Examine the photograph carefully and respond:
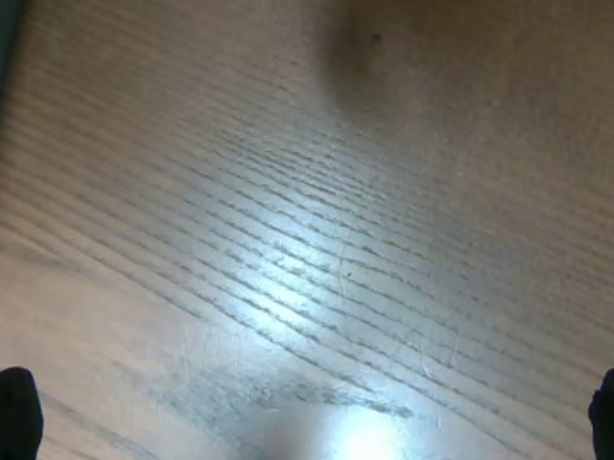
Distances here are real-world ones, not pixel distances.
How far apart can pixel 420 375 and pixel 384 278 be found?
0.042 m

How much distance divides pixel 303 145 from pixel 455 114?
54 mm

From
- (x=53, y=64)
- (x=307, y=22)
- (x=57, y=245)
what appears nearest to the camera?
(x=307, y=22)

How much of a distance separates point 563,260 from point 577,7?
0.280 ft

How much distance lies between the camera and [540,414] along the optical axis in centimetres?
21.9

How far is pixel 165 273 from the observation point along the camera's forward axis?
0.231 m

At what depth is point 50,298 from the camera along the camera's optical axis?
0.244 metres

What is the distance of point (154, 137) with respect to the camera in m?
0.216

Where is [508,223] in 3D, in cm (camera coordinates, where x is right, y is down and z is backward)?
(7.1, -0.2, -20.2)

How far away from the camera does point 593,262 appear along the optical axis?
201 mm

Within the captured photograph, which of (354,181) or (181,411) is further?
(181,411)

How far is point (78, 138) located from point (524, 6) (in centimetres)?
16.9

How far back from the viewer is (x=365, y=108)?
20.0 centimetres

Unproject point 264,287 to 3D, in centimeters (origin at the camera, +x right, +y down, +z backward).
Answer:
(-1.7, 2.2, -22.5)

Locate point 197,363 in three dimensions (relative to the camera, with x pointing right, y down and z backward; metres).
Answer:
(-0.045, 0.055, -0.240)

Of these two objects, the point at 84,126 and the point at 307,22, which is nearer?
the point at 307,22

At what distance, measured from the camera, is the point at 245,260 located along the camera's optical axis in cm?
22.4

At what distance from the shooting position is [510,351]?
8.45 inches

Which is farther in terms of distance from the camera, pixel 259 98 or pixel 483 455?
pixel 483 455

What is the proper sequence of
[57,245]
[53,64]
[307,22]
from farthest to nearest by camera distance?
[57,245]
[53,64]
[307,22]

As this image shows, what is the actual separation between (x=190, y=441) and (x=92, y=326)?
65 millimetres

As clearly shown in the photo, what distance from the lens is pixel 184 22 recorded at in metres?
0.203

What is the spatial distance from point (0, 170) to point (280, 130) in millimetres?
118
